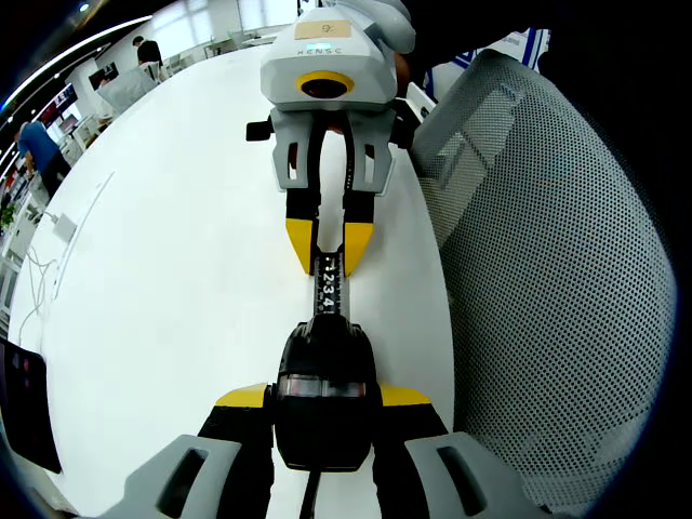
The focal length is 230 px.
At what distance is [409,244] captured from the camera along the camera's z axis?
0.673 ft

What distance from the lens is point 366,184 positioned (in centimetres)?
15.1

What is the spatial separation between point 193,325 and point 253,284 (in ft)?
0.23

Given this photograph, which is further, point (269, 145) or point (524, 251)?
point (269, 145)

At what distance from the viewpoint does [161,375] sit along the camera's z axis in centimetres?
15.0

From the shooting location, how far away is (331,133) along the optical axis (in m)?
0.29

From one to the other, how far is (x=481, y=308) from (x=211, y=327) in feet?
0.79

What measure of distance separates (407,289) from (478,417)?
13.6 cm

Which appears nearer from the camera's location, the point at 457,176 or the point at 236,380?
the point at 236,380

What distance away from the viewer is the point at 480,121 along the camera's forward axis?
183 mm

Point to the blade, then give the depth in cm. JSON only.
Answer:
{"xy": [329, 285], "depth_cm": 18.2}

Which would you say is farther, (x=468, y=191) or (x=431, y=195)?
(x=431, y=195)

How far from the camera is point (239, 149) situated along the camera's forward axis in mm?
279

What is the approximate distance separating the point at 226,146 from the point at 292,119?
0.716ft

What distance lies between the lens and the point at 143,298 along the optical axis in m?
0.18

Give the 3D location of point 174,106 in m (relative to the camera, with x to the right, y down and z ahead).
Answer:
(-0.511, -0.529, 0.449)

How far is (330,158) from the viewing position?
0.26 meters

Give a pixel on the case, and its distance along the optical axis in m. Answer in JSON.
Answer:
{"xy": [324, 373], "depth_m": 0.089}

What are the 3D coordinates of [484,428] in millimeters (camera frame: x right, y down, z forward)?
(125, 130, 128)
